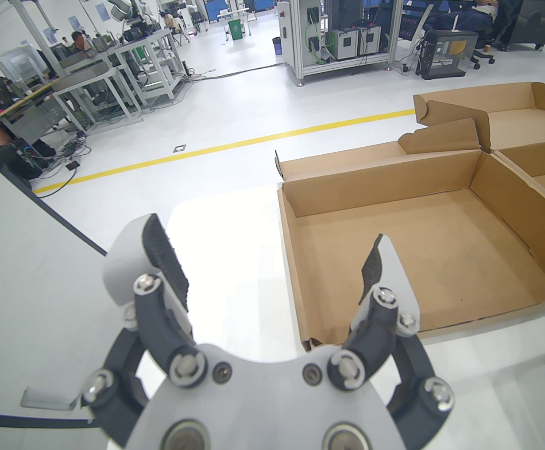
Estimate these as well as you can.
[request] If I'm looking through this camera, how far away is the spot at <215, 59>?
[reply] 4.26 m
[request] Tell me the distance from the viewpoint to the spot at <299, 90>.
[reply] 2.63 m
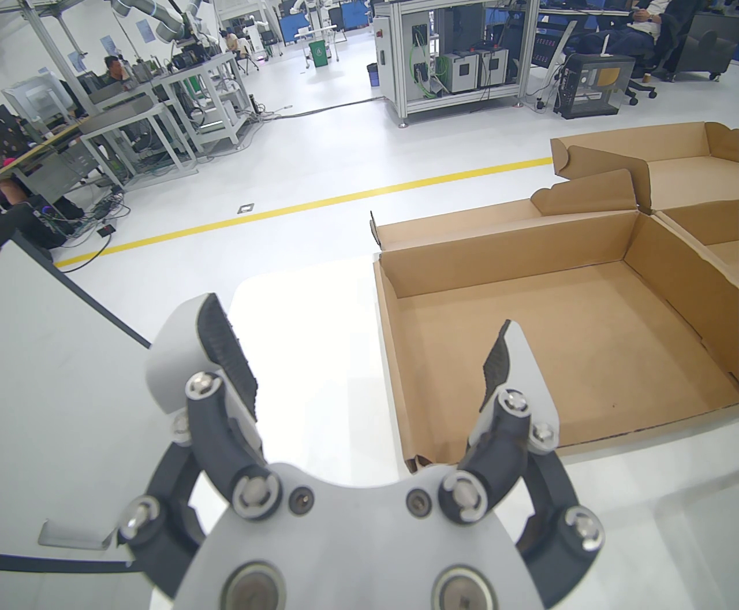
[request] If I'm looking through this camera, how far away is the spot at <197, 37>?
[reply] 2.61 m
[request] Tell me the distance from the viewpoint to the spot at <171, 509>.
[reply] 0.07 m
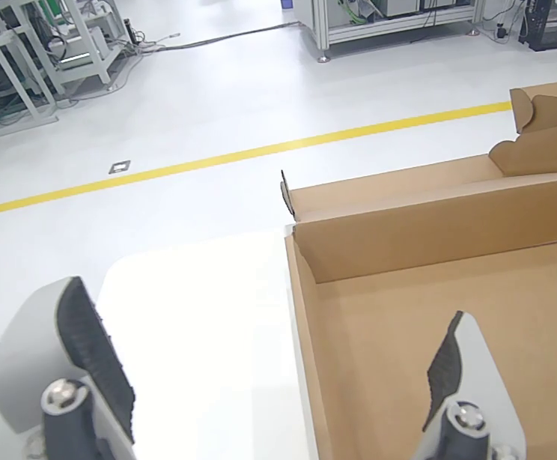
[request] If I'm looking through this camera, how far away is the spot at <248, 110>?
[reply] 2.57 m
[request] Tell me the distance from the viewpoint to the spot at <304, 329>.
[reply] 0.24 m
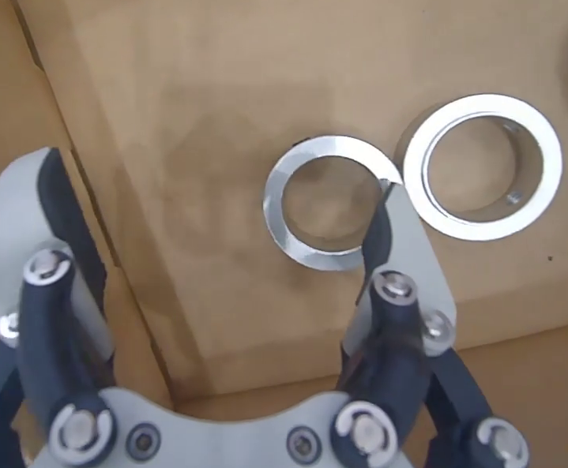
[request] If I'm looking through this camera, how far away is the spot at <436, 338>?
[reply] 0.09 m
[request] Tell me the distance from the viewpoint to the spot at <11, 180>.
[reply] 0.08 m
